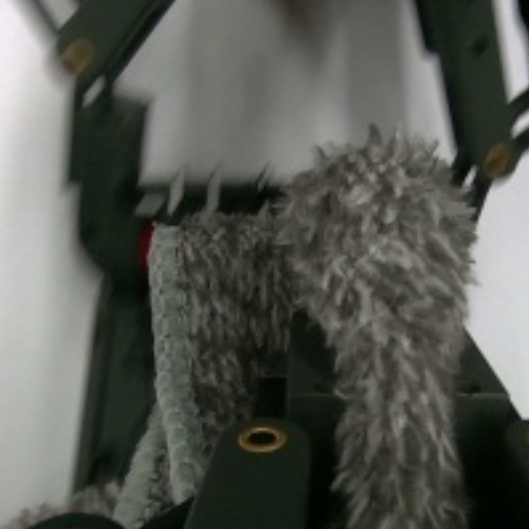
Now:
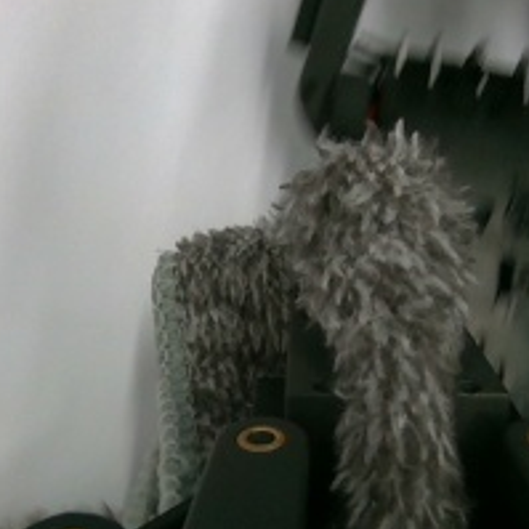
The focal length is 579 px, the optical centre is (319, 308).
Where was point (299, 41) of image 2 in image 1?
[70, 182]
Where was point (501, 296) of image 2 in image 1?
hidden
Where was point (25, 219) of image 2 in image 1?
out of view
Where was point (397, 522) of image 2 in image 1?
moved
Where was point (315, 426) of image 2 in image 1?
on the gripper
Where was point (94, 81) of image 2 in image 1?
out of view
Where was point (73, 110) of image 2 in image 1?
out of view
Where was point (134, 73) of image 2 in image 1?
out of view
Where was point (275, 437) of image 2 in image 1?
on the gripper
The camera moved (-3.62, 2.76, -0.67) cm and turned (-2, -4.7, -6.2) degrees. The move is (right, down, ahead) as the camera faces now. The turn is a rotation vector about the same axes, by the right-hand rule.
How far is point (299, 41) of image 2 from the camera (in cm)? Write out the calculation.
Match in image 1: (70, 182)
Lens distortion: small
With the camera's turn undone = (70, 182) rotated by (2, 4.7, 6.2) degrees = (138, 142)
Disparity in x = 138 − 299 = -161 px
Pixels from centre = 138 − 319 = -181 px
Depth = (focal length × move right − pixels from centre × move ahead) / disparity = (579 × (-3.62) − (-181) × (-0.67)) / (-161) = (-2095.98 − 121.27) / (-161) = -2217.25 / (-161) = 13.8 cm
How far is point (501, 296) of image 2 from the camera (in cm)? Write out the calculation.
Match in image 1: hidden, so can't triangulate
Depth ≈ 10.9 cm
